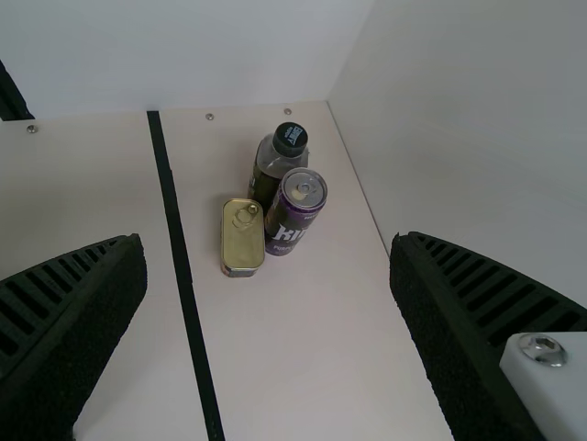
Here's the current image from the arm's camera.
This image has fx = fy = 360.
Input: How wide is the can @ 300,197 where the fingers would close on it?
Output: About 0.051m
